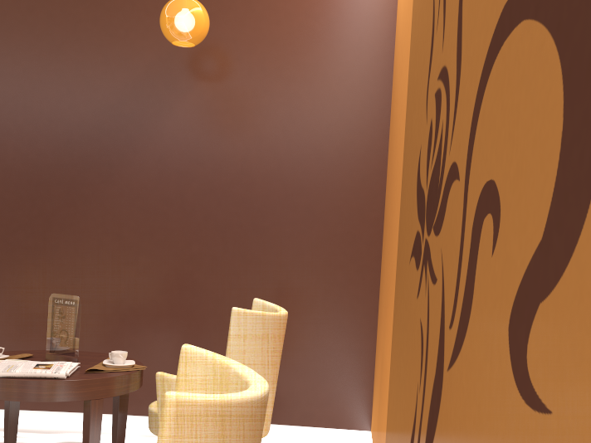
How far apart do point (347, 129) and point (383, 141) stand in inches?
10.2

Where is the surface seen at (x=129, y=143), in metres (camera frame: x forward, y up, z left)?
(5.05, 0.52, 1.13)

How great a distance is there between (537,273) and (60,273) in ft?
14.9

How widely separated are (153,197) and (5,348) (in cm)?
143

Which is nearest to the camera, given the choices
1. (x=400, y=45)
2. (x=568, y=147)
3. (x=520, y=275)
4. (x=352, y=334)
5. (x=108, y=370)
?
(x=568, y=147)

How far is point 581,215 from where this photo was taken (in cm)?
74

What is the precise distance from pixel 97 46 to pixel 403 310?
10.5 feet

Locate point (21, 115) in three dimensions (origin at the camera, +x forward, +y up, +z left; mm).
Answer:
(5025, 709, 1839)

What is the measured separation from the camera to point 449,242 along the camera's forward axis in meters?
1.70

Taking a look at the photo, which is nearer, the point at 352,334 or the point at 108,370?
the point at 108,370

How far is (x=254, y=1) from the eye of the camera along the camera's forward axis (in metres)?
5.08

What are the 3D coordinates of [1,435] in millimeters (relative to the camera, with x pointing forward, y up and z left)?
(4680, -1368, 1883)

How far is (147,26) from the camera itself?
5084mm

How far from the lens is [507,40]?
1.19 m

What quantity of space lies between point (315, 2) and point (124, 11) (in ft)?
4.25

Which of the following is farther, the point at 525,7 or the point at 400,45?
the point at 400,45

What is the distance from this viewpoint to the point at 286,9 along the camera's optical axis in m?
5.07

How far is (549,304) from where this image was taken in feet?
2.75

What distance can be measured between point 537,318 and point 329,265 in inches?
162

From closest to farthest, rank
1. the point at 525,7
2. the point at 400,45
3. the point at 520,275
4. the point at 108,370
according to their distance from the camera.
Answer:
the point at 520,275 → the point at 525,7 → the point at 108,370 → the point at 400,45

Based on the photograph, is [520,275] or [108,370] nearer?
[520,275]

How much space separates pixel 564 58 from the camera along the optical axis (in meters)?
0.85

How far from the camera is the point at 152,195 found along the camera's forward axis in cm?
504
